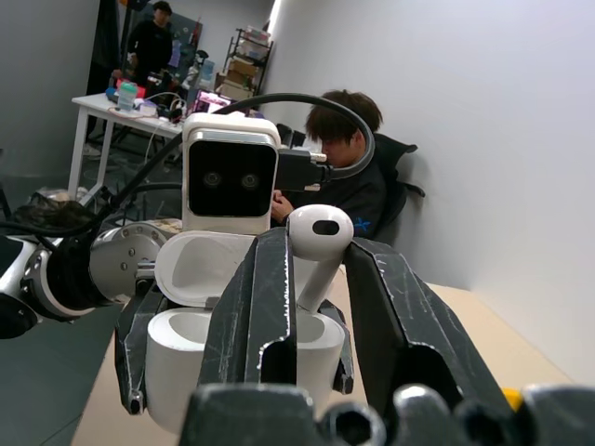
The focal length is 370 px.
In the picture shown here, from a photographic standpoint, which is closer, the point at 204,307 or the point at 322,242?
the point at 322,242

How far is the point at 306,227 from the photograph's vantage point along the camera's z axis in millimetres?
98

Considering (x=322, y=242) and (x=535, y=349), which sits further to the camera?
(x=535, y=349)

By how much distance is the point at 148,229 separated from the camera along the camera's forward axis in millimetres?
253

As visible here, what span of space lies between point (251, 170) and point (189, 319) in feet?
0.244

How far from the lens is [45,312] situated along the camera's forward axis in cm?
29.0

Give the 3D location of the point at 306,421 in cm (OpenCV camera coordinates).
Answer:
(0.2, 2.4, 4.4)

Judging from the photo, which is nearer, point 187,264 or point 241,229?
point 187,264

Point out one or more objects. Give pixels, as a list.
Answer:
- person [349,158]

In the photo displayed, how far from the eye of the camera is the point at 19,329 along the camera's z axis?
0.948 feet

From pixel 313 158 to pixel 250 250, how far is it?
11.2 centimetres

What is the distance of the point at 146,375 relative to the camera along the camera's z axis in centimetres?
10.1

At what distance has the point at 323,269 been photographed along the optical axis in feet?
0.352

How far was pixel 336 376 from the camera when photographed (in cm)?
12.2

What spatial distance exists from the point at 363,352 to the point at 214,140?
0.111 meters

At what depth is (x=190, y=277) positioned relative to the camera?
141mm

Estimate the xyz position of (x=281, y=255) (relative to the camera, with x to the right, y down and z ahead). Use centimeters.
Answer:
(-0.2, 0.7, 7.8)

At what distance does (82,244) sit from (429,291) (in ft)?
0.912
